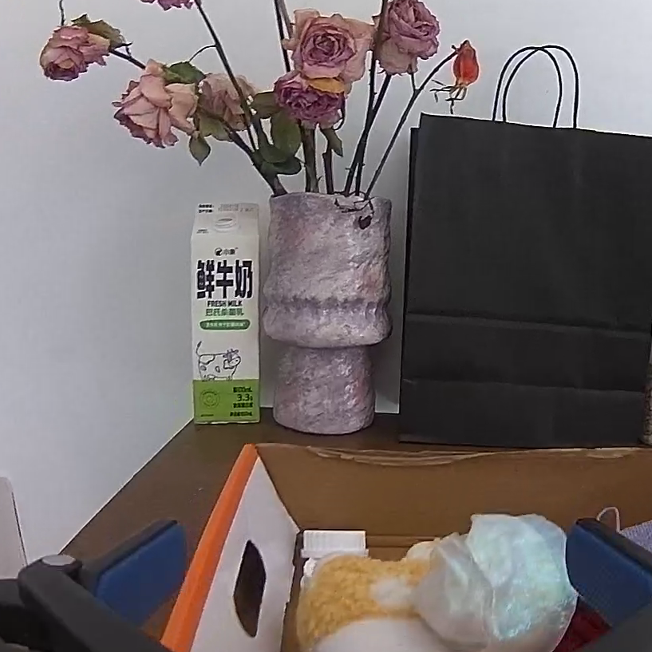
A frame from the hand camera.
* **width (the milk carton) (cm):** 7
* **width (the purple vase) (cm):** 13
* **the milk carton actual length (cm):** 23
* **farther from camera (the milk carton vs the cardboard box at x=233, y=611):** milk carton
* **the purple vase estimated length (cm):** 24
